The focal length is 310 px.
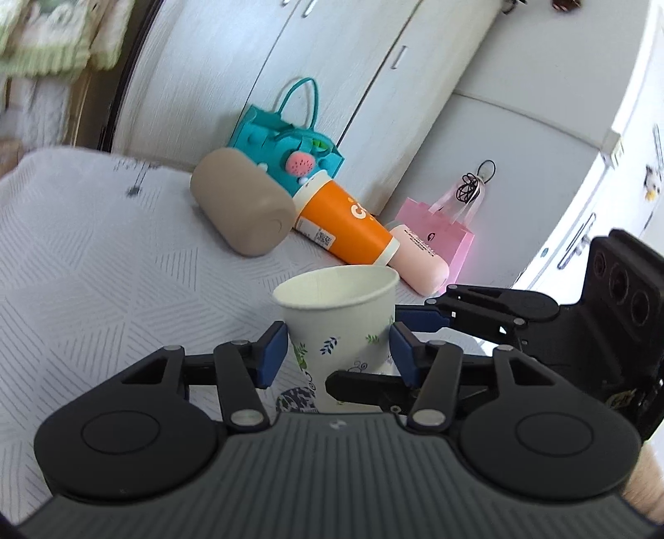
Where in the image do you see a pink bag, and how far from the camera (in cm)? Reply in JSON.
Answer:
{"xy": [436, 228], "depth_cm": 97.9}

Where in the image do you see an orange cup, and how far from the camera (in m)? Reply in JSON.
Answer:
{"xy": [345, 226], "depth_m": 0.361}

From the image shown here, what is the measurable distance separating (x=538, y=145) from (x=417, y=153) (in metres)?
0.540

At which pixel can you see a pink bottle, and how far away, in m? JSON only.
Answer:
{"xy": [419, 259], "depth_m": 0.415}

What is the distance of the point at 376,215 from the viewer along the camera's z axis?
51.75 inches

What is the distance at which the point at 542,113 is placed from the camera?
750mm

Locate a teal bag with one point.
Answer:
(286, 137)

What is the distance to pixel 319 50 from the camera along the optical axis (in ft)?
2.541

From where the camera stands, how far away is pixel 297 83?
2.533 feet

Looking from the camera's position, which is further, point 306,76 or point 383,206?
point 383,206

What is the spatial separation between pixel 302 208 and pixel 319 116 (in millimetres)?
685

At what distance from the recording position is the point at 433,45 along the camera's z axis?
0.891m

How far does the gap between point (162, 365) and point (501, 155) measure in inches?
41.97

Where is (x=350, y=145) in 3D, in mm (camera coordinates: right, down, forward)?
(55, -388, 1036)

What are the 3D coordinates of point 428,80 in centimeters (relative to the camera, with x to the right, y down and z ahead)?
(34.7, -65.5, 98.4)

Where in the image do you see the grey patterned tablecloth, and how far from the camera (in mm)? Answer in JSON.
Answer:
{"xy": [104, 270], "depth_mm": 183}

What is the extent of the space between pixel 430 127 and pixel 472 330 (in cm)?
119.1

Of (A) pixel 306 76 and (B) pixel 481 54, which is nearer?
(A) pixel 306 76

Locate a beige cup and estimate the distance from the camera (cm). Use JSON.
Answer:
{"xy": [245, 207], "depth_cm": 26.2}

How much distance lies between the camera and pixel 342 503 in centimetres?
3.7

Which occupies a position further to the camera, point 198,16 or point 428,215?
point 428,215

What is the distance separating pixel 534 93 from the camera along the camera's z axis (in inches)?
30.45

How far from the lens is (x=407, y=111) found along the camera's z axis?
1.040m
